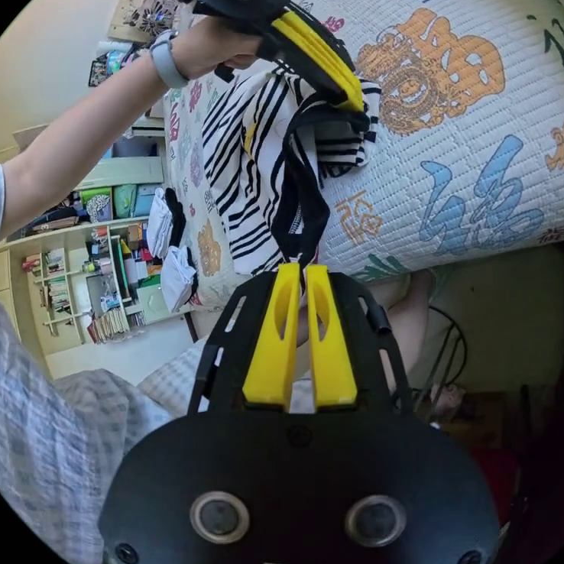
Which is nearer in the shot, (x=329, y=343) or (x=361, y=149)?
(x=329, y=343)

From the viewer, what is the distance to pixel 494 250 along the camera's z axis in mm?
173

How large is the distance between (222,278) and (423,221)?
0.538 m

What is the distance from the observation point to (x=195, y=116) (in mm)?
581

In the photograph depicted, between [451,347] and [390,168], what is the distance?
2.220 ft

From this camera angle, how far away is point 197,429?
0.049 metres

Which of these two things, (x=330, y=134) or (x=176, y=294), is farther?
(x=176, y=294)

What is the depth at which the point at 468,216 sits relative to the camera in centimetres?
16.1

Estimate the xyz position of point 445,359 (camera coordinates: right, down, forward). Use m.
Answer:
(0.557, 0.278, 0.585)

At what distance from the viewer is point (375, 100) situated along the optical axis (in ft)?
0.566

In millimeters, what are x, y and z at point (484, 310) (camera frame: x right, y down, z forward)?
(609, 96, 466)

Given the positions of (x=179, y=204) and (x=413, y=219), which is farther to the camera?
(x=179, y=204)

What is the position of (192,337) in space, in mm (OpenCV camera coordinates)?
(-1283, 792, 2923)

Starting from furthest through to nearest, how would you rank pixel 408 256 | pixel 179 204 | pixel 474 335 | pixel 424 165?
pixel 179 204 → pixel 474 335 → pixel 408 256 → pixel 424 165

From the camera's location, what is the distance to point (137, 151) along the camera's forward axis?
2.293 metres

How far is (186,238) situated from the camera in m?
0.846

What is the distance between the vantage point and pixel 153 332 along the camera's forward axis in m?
2.632

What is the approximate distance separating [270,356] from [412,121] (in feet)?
0.836

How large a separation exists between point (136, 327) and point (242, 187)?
2.600 metres

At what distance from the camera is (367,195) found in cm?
22.6

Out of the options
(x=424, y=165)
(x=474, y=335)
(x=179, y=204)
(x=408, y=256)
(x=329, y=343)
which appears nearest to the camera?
(x=329, y=343)

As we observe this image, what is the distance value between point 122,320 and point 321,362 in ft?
8.790

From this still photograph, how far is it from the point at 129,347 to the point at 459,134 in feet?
10.885
